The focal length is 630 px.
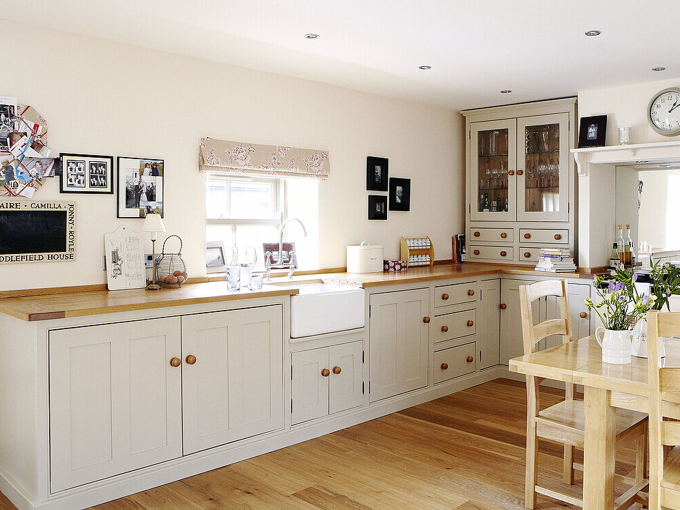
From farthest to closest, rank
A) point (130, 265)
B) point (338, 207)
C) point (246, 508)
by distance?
point (338, 207), point (130, 265), point (246, 508)

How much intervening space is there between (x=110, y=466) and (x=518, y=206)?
12.3 ft

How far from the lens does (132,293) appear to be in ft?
10.8

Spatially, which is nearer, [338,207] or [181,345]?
[181,345]

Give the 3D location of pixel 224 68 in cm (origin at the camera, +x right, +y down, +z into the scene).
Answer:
(-72, -117, 395)

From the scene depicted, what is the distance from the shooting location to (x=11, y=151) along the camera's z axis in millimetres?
3145

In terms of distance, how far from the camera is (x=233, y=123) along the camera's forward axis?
4.00m

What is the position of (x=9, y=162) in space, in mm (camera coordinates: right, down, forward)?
(-1644, -458, 3141)

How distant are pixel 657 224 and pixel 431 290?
5.84 ft

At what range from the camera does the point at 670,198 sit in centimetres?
455

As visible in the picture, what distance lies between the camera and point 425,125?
5.32 m

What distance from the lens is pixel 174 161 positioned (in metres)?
3.74

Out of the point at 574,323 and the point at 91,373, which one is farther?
the point at 574,323

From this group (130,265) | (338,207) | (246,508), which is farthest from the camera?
(338,207)

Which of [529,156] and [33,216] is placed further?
[529,156]

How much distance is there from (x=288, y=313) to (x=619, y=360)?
1782 millimetres

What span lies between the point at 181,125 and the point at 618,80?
9.81 ft

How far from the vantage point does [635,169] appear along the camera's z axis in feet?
15.7

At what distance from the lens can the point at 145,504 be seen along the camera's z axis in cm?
287

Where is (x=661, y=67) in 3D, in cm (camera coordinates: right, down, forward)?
(206, -120, 401)

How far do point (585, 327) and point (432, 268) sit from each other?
4.03ft

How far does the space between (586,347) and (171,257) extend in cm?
230

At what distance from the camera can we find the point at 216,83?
3912 mm
